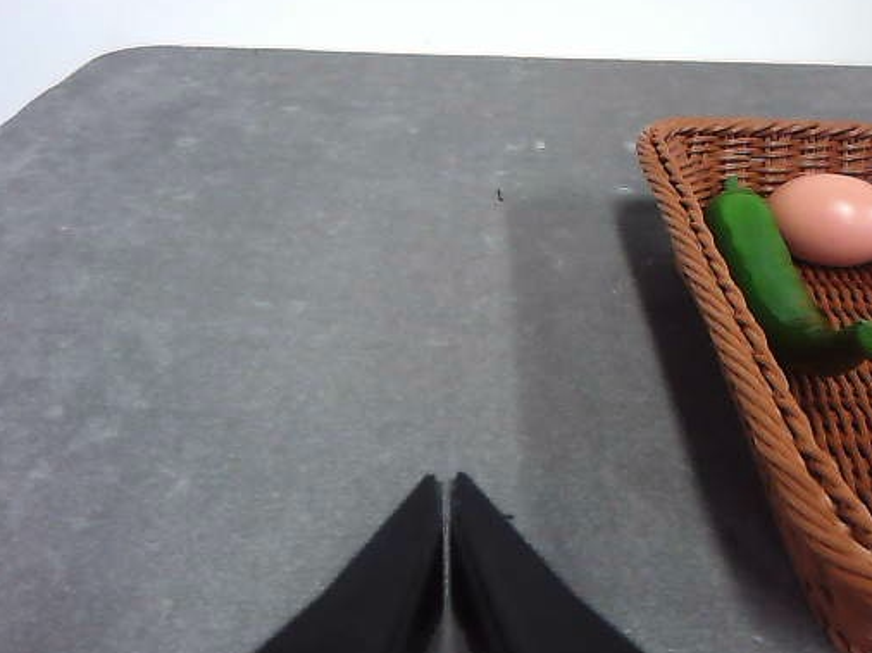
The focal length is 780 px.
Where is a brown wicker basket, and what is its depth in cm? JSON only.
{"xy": [779, 464], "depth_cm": 20.4}
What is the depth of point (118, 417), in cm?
31.2
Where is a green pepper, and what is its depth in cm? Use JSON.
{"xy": [779, 278], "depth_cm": 32.5}
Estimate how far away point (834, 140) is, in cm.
41.9
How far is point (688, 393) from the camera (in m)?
0.33
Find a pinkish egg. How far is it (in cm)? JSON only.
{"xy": [834, 219], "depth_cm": 37.3}
